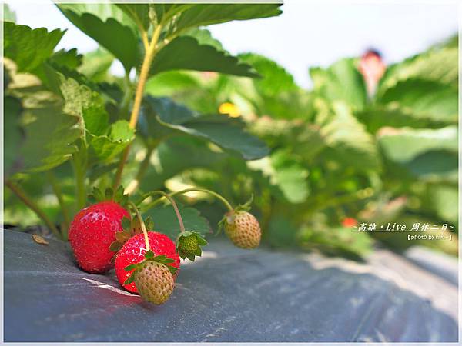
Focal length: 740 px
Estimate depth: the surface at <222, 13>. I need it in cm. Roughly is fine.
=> about 38 cm
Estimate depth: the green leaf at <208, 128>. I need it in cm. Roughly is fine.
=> about 44 cm
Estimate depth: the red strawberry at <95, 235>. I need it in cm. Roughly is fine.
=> about 36 cm
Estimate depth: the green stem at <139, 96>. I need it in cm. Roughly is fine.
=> about 40 cm
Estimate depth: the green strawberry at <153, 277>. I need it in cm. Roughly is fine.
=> about 32 cm
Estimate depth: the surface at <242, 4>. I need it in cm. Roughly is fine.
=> about 37 cm
